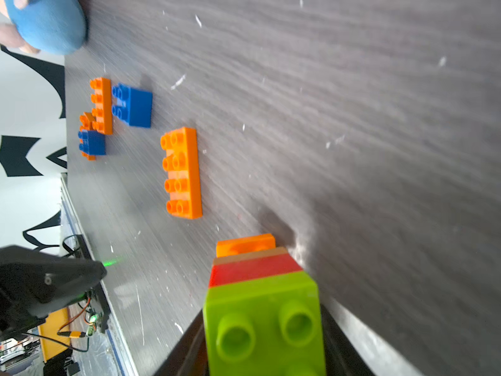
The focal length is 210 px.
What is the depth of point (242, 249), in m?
0.112
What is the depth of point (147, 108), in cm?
20.2
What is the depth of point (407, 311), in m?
0.083
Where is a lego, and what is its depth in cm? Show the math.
Pixel: (131, 110)
Endpoints: (116, 104), (151, 106)
Size in pixels = √((151 − 116)² + (106 − 104)²) = 35 px
Real size ≈ 3.2 cm
Depth = focal length × real size / size in pixels = 210 × 3.2 / 35 = 19.2 cm
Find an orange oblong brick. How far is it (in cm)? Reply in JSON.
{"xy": [100, 83], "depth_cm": 26.9}
